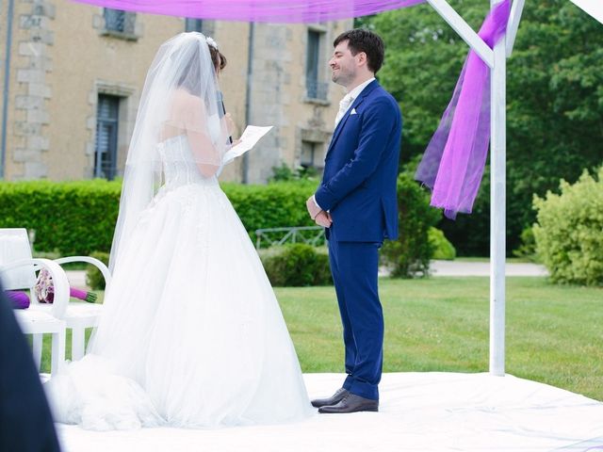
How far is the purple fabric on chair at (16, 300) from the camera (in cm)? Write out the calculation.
Edges: (8, 298), (29, 298)
True span ≈ 11.2 cm
Span in pixels = 29 − 8 = 21 px
Focal length ≈ 980 px
Depth = focal length × true span ÷ span in pixels = 980 × 11.2 ÷ 21 = 522.7 cm
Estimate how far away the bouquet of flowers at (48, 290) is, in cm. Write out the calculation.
Edges: (38, 274), (95, 302)
True span ≈ 35.4 cm
Span in pixels = √((95 − 38)² + (302 − 274)²) = 64 px
Depth = focal length × true span ÷ span in pixels = 980 × 35.4 ÷ 64 = 542.1 cm
